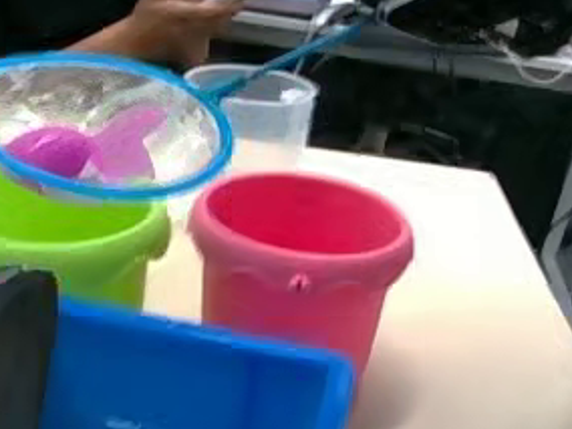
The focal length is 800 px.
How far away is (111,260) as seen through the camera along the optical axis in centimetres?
33.8

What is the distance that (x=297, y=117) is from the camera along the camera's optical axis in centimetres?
56.1

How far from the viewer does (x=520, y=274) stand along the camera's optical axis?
1.894ft

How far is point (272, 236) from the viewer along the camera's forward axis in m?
0.454

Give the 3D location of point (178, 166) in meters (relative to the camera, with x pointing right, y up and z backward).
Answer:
(-0.041, 0.017, -0.297)

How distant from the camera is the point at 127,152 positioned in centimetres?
29.9

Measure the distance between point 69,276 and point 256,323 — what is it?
0.308 feet

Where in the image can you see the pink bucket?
[301,254]

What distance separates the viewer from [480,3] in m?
0.313

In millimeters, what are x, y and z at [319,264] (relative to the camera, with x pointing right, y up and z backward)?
(14, -23, -350)

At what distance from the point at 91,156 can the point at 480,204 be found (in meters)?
0.473

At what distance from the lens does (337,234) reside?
444 mm

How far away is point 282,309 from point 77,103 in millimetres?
132

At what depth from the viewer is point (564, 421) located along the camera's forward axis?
0.427 metres
